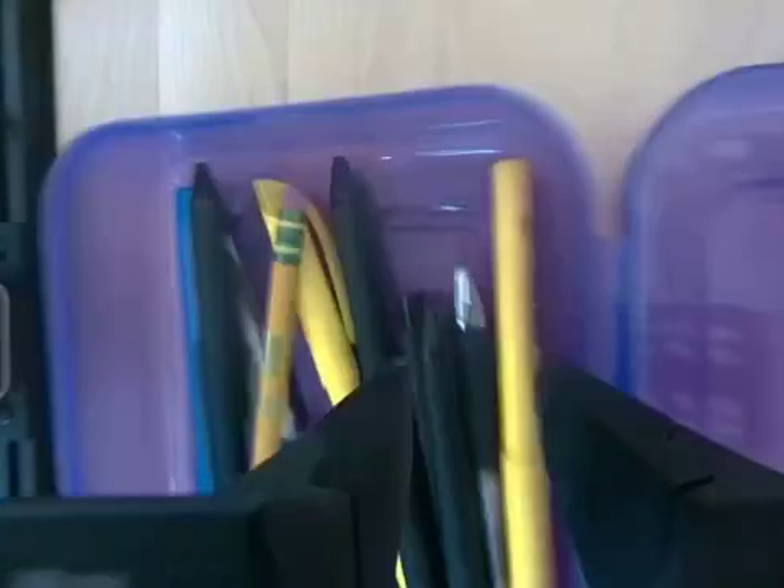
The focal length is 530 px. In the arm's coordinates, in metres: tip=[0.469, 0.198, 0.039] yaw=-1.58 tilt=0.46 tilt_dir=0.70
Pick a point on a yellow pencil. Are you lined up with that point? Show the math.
Yellow pencil: pixel (513, 327)
Going straight down, the gripper lands at: (498, 367)
Error right in the picture ≈ 0.004 m
Error up in the picture ≈ 0.010 m
Picture right, in the arm's axes = (cos(yaw), sin(yaw)) = (cos(-1.58), sin(-1.58)) = (-0.009, -1.000)
Picture up, in the arm's axes = (-sin(yaw), cos(yaw)) = (1.000, -0.009)
Move = error right · picture right + error up · picture up = 0.004 · (-0.009, -1.000) + 0.010 · (1.000, -0.009) = (0.010, -0.004) m
Goal = tip + move = (0.469, 0.198) + (0.010, -0.004) = (0.479, 0.194) m
Distance to move = √(0.010² + (-0.004)²) = 0.011 m
Lined up (within 0.02 m)? 0.011 < 0.02, so yes
